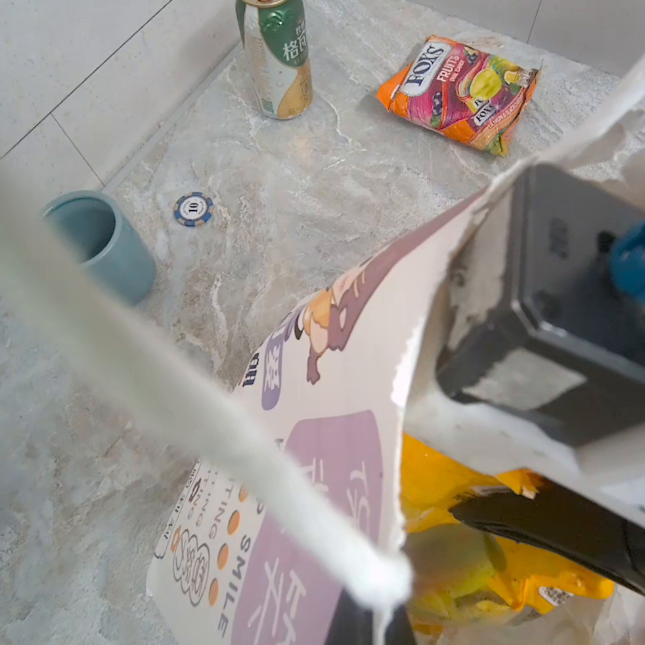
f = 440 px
What's the range from the camera to the poker chip located at (194, 209), in cm? Return JSON. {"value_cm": 46.5}
What's the range from the camera to the blue cup located at (84, 215), in cm? Return JSON. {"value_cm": 39.3}
What's the range from the camera to the yellow-orange snack packet located at (460, 92), in cm? Return JSON. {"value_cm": 50.5}
Ignore everything else; how wide is the yellow-orange snack packet located at (460, 92), in cm? Return JSON. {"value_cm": 14.5}
